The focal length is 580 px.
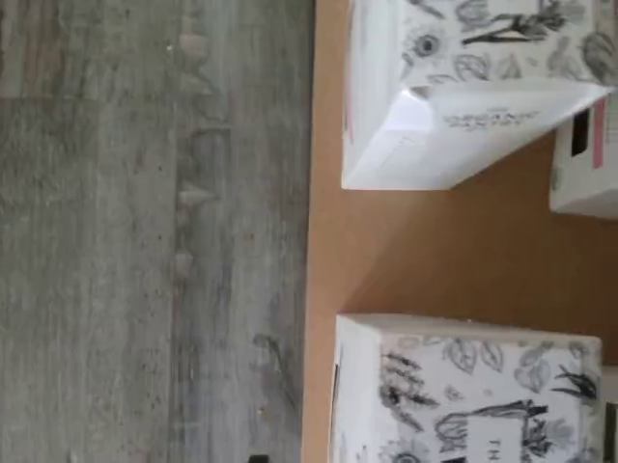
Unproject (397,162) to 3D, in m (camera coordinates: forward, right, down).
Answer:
(0.266, 0.037, -0.037)

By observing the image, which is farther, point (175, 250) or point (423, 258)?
point (175, 250)

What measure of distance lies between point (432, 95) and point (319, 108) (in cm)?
19.1

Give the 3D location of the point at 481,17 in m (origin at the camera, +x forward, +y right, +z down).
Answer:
(0.169, 0.047, -0.065)

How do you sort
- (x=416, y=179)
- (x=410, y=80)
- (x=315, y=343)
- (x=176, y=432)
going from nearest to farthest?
(x=410, y=80)
(x=416, y=179)
(x=315, y=343)
(x=176, y=432)

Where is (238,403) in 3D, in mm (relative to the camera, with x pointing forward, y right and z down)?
(406, -55, 112)

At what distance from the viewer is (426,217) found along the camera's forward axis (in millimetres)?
351

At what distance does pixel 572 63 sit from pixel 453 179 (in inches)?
5.87

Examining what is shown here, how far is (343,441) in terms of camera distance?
235 mm

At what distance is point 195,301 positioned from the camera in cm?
40.9

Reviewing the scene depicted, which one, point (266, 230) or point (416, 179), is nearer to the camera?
point (416, 179)

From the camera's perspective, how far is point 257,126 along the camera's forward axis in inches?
16.58

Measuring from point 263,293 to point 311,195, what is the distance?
96 mm

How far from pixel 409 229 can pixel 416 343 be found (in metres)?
0.19

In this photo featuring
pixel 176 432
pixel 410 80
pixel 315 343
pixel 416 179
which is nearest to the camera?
pixel 410 80

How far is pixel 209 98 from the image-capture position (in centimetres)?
42.0

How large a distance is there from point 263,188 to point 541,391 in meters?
0.29

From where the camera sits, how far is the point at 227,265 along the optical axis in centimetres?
41.2

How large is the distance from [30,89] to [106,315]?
0.17 metres

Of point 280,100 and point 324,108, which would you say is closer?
point 324,108

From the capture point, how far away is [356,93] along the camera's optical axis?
26.9cm

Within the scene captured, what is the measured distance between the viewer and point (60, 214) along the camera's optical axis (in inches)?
15.96

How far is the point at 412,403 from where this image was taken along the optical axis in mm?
159
